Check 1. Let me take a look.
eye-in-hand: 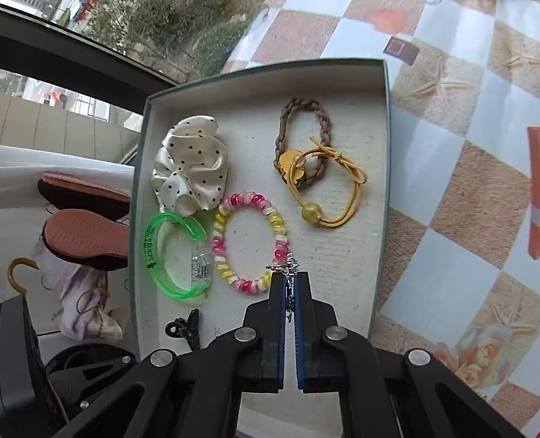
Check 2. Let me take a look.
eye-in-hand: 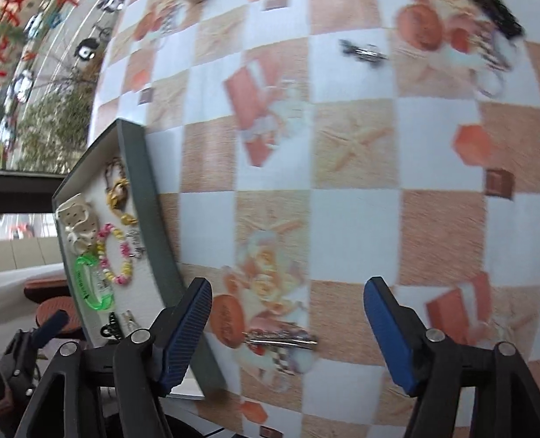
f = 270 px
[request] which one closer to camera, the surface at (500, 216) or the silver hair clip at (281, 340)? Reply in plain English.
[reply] Looking at the surface at (500, 216) and the silver hair clip at (281, 340), the camera sits closer to the surface at (500, 216).
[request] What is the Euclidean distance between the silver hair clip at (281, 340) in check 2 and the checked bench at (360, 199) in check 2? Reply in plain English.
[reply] The actual distance between the silver hair clip at (281, 340) in check 2 and the checked bench at (360, 199) in check 2 is close to 125 millimeters.
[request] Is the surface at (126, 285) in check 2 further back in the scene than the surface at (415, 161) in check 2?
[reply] Yep.
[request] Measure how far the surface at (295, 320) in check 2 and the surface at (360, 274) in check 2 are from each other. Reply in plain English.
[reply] As the crow flies, the surface at (295, 320) in check 2 to the surface at (360, 274) in check 2 is 63 millimeters.
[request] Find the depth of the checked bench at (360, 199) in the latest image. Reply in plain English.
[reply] Seen from the camera, the checked bench at (360, 199) in the latest image lies at a depth of 178 millimeters.
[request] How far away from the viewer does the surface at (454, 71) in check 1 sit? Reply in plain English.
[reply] As far as I can tell, the surface at (454, 71) in check 1 is 140 millimeters from the camera.
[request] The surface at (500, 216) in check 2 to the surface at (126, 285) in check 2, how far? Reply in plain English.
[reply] distance from the surface at (500, 216) in check 2 to the surface at (126, 285) in check 2 is roughly 368 millimeters
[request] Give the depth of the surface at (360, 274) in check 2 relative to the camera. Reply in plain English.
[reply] Measured from the camera, the surface at (360, 274) in check 2 is 179 millimeters away.
